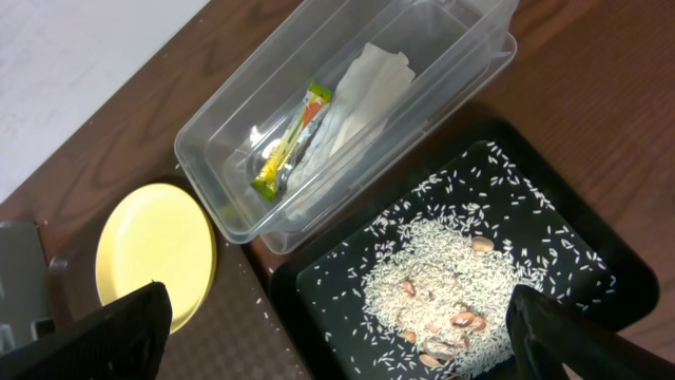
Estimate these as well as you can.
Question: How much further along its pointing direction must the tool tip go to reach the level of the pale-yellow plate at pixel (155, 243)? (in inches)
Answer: The pale-yellow plate at pixel (155, 243): 11.6 in.

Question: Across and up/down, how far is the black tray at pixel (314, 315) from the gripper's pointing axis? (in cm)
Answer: Aligning the claw with the black tray at pixel (314, 315) in the end effector's frame takes 2.2 cm to the left and 19.5 cm down.

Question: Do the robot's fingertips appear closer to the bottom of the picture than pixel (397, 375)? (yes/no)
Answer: No.

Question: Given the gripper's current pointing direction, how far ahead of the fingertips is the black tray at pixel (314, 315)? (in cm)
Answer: Around 19.6 cm to go.

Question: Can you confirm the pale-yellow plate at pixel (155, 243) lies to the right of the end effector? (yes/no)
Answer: No.

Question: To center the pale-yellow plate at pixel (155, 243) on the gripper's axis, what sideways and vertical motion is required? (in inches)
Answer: It's 9.1 in to the left and 6.8 in down in the gripper's frame.

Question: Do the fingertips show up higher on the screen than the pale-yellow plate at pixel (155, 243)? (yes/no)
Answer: No.

